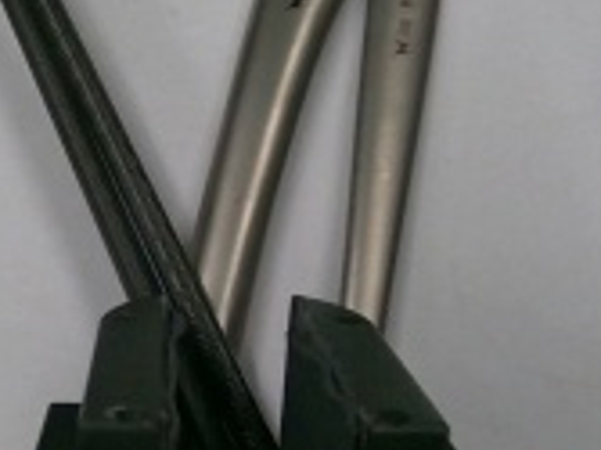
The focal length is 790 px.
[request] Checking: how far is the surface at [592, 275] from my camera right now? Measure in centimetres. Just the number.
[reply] 13.5
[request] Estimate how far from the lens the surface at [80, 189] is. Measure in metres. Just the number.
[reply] 0.127
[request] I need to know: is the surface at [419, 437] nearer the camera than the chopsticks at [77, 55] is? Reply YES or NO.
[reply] YES.
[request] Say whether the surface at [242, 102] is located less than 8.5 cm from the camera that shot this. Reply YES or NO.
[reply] NO.
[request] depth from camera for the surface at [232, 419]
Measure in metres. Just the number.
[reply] 0.089
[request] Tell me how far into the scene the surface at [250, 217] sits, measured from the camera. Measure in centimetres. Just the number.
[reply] 12.4
